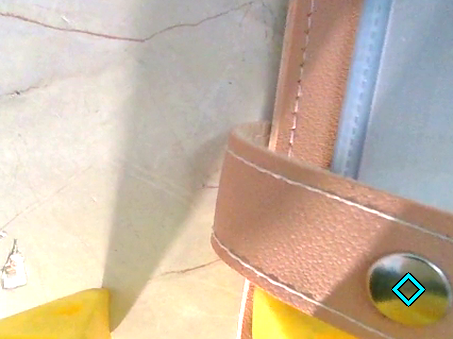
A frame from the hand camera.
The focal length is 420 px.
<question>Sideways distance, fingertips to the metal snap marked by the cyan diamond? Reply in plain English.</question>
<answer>29 millimetres to the right to line up with the metal snap marked by the cyan diamond.</answer>
